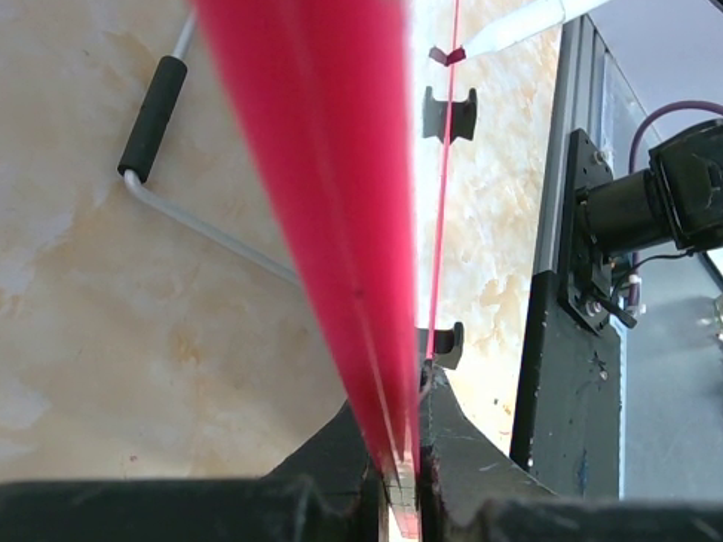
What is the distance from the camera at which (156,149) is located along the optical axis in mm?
212

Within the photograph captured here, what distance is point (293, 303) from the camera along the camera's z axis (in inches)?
9.52

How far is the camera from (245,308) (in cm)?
22.5

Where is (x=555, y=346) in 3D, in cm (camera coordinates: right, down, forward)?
(13.3, 5.2, 38.7)

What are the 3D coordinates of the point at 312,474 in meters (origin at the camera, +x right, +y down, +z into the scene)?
(-0.007, 0.028, 0.079)

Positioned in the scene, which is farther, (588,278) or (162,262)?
(588,278)

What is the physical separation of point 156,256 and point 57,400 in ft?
0.186

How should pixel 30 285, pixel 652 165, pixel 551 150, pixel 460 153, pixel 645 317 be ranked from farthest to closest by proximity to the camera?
pixel 645 317 → pixel 551 150 → pixel 652 165 → pixel 460 153 → pixel 30 285

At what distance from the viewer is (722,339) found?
67.7cm

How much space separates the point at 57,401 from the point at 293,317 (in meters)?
0.093

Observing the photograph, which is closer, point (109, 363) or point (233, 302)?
point (109, 363)

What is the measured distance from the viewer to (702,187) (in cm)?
38.6

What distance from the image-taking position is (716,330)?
0.677m

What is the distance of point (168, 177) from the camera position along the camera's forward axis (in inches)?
8.47

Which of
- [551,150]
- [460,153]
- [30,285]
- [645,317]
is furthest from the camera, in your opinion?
[645,317]

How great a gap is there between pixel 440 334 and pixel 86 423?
16.7 centimetres

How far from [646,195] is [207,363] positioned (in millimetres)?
351

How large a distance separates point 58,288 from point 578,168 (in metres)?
0.397

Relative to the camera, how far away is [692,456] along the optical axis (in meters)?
0.534

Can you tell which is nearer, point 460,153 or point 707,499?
point 460,153

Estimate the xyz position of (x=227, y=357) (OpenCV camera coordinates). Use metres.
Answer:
(-0.049, 0.032, 0.215)

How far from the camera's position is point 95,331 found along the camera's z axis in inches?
7.28

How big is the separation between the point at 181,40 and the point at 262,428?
0.499ft
